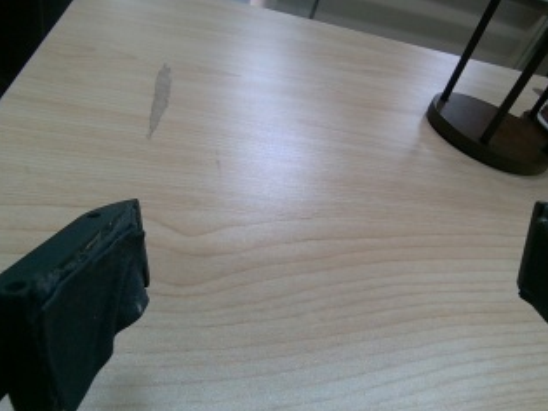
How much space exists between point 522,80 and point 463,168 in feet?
0.224

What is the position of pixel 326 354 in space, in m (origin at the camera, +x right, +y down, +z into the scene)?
(0.019, 0.053, 0.133)

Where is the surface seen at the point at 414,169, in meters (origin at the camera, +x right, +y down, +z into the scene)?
(0.093, -0.024, 0.244)

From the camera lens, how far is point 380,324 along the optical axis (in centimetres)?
14.7

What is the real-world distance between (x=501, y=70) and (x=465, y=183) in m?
0.373

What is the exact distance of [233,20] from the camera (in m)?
0.376

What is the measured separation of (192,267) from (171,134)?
9.0cm

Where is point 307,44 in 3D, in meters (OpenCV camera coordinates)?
(0.034, -0.161, 0.376)

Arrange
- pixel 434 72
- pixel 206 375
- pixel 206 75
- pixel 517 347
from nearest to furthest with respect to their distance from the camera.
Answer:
pixel 206 375 < pixel 517 347 < pixel 206 75 < pixel 434 72

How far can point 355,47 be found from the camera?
0.408m

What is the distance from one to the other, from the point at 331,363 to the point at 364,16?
161.1 cm

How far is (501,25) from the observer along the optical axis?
5.155 feet

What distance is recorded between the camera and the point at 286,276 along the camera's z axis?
0.155 meters

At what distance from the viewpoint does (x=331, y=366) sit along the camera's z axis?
130 millimetres

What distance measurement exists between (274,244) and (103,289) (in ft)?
0.328

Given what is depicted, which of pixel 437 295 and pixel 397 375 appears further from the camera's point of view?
pixel 437 295

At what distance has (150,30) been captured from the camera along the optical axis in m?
0.305

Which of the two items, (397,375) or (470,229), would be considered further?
(470,229)

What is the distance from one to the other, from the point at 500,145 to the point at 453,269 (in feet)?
0.499

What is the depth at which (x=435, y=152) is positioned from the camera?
0.887 feet

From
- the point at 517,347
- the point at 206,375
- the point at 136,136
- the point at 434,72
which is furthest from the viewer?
the point at 434,72

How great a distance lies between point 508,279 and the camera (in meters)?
0.185

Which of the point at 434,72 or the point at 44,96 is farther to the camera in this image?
the point at 434,72
